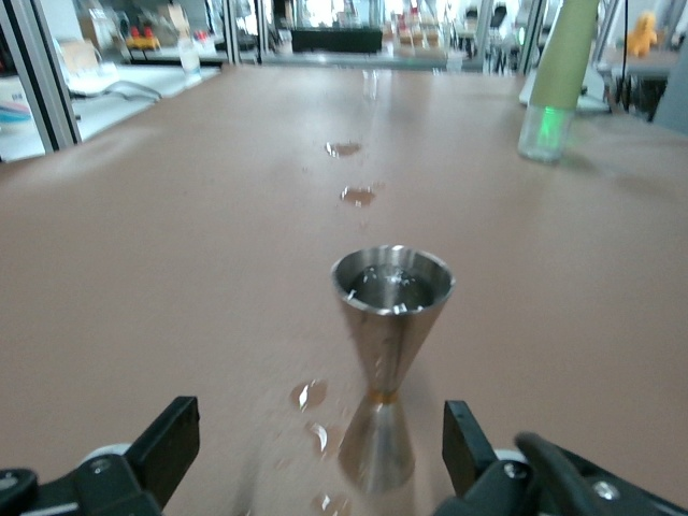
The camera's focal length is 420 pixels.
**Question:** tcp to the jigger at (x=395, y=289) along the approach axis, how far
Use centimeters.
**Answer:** 1.8 centimeters

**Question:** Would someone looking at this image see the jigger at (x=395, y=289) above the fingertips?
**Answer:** yes

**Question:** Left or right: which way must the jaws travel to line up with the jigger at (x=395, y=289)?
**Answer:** right

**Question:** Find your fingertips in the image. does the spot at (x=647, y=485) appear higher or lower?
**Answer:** lower

